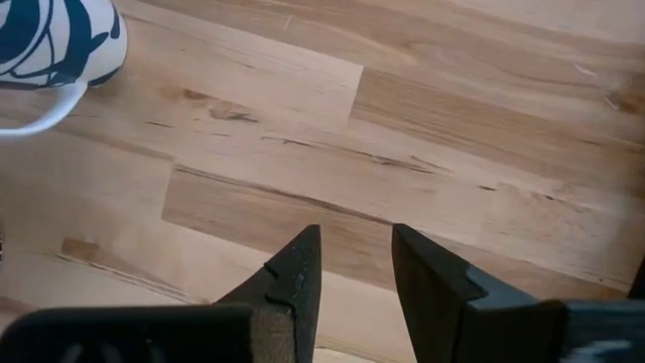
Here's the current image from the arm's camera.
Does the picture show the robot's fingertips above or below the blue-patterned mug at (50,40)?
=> In the picture, the robot's fingertips are below the blue-patterned mug at (50,40).
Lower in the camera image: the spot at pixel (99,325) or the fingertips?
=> In the camera image, the spot at pixel (99,325) appears lower than the fingertips.
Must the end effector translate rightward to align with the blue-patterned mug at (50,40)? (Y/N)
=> N
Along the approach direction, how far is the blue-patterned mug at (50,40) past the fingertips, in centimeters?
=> The fingertips would come level with the blue-patterned mug at (50,40) after a forward move of 6.7cm.
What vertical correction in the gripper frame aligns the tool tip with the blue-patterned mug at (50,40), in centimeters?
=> In the tool frame, the vertical correction needed to align with the blue-patterned mug at (50,40) is 6.4cm up.
